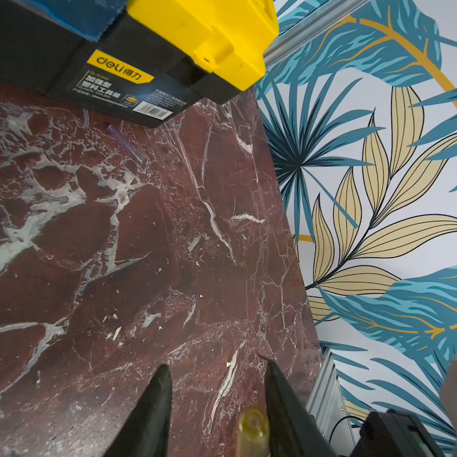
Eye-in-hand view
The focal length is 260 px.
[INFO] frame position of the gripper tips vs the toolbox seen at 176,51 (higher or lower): Lower.
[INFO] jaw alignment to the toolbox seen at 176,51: Left by 2.9 centimetres, up by 11.1 centimetres.
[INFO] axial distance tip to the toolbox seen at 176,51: 15.5 centimetres.
